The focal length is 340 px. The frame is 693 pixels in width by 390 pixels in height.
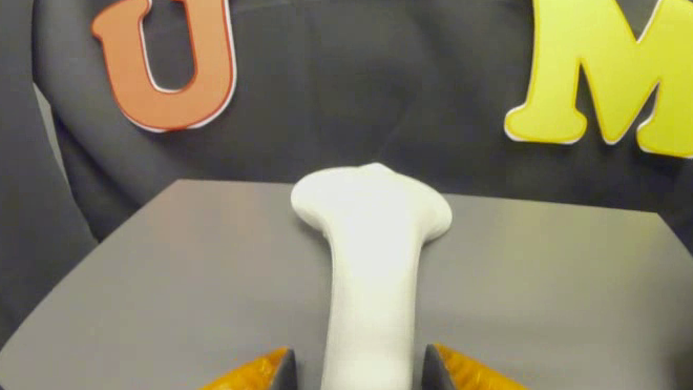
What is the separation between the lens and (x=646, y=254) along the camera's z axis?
0.165 meters

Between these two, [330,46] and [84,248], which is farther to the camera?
[84,248]

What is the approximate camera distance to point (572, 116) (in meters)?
0.358

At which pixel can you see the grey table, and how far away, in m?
[575, 291], 0.151 m

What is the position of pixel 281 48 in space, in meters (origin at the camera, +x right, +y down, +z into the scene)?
(-0.085, -0.218, 0.396)

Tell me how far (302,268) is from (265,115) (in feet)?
1.065

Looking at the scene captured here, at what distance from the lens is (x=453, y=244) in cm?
20.1

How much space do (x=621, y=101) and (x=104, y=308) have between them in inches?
22.69

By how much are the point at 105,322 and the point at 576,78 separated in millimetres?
527

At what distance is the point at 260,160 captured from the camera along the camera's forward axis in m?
0.487

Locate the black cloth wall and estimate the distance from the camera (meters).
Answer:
[365,49], 0.384 meters

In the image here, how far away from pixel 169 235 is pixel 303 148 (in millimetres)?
271

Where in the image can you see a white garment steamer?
(371, 334)

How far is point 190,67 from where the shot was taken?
42.4cm

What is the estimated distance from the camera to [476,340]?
5.32 inches

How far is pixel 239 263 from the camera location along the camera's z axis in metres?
0.195

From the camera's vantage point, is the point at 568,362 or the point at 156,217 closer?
the point at 568,362

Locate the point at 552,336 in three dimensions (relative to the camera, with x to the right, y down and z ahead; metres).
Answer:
(0.100, 0.077, 0.127)

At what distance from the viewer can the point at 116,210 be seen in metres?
0.620

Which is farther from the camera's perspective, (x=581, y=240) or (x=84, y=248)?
(x=84, y=248)
